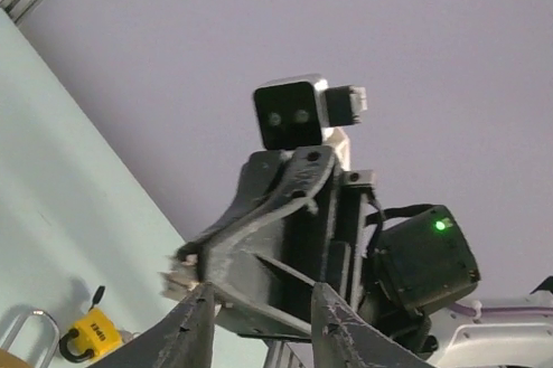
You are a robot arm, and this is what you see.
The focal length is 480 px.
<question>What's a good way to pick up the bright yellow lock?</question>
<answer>Grip it firmly by its body.</answer>
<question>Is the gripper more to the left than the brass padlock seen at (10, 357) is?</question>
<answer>no</answer>
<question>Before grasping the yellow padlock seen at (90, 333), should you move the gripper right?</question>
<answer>no</answer>
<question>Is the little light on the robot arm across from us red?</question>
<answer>No, it's green.</answer>
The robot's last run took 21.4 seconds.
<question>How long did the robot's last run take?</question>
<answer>The last run took 21.4 seconds.</answer>
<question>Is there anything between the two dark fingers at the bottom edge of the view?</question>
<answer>No, those fingers don't appear to be holding anything.</answer>
